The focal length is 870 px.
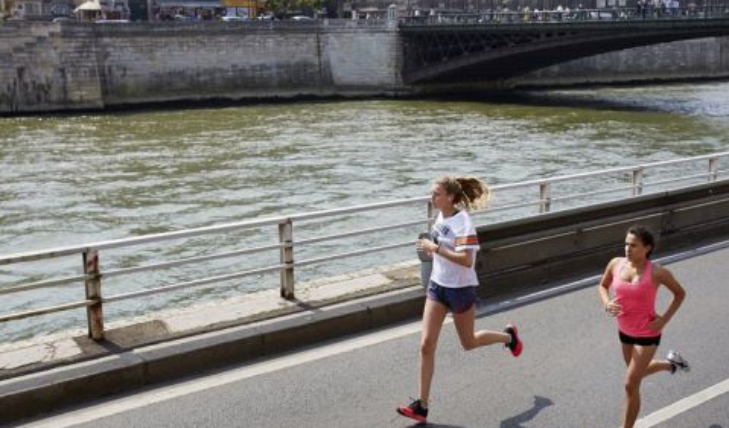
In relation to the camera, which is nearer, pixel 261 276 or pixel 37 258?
pixel 37 258

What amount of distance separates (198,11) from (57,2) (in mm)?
13459

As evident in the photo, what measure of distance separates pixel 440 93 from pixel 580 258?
50154 millimetres

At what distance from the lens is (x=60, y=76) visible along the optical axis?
46089 millimetres

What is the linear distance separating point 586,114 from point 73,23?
1077 inches

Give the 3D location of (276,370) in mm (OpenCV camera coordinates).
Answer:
(-704, 1253, 7037)

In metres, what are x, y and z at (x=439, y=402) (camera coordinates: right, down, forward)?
(0.56, 1.40, 6.48)

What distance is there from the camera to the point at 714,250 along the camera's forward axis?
1106cm

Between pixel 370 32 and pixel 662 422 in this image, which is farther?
pixel 370 32

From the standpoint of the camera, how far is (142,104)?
4931 cm

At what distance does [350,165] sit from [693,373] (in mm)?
21255

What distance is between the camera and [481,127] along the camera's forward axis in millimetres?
39101

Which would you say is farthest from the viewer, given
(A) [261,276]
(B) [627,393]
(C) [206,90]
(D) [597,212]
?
(C) [206,90]

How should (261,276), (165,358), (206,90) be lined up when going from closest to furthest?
(165,358)
(261,276)
(206,90)

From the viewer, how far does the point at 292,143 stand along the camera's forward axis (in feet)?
108

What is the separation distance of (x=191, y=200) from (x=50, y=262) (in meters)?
6.30

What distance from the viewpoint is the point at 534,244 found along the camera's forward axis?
30.9ft

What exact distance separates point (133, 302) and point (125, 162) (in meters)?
16.4

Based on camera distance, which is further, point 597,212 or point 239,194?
point 239,194

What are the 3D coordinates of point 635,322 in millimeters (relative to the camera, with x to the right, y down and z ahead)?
(1768, 705, 5629)

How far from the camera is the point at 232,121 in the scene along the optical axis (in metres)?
41.9

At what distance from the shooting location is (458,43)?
56.9 m

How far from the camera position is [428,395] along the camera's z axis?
6134 mm
